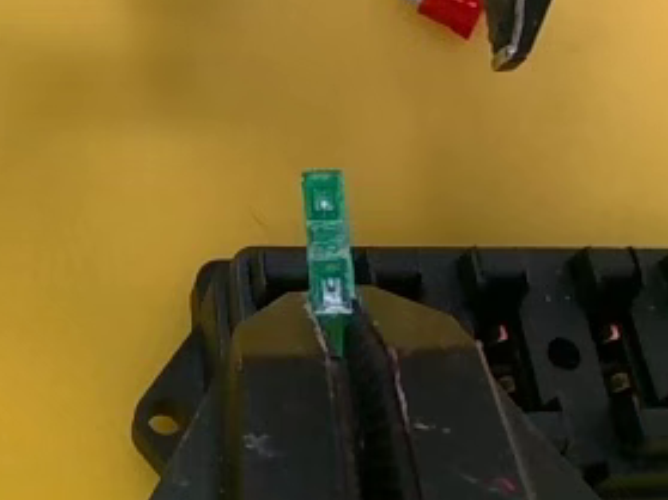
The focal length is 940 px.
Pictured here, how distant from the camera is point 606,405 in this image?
0.456ft

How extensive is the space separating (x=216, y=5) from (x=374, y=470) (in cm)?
13.5

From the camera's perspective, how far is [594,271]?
0.147 meters

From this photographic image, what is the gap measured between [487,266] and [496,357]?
0.54 inches

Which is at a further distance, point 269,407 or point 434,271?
point 434,271

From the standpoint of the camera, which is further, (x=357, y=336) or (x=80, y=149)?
(x=80, y=149)

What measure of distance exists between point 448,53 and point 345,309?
11.2 cm

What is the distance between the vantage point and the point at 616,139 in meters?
0.195

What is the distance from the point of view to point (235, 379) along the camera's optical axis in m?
0.074

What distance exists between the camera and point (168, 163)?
0.164 metres

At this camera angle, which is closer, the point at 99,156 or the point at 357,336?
the point at 357,336

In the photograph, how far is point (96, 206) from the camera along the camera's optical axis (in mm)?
157

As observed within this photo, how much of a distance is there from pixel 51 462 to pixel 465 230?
8.4 cm

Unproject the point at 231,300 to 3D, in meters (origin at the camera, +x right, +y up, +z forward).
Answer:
(-0.015, -0.007, 0.134)

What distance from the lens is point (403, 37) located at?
0.640ft

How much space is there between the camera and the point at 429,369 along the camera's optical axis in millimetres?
75

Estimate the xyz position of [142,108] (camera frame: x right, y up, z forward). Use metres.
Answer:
(-0.035, 0.026, 0.169)

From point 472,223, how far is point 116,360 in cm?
7.0

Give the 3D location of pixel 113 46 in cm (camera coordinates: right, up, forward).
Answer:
(-4.2, 3.9, 17.5)

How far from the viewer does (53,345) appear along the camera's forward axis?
0.143 meters
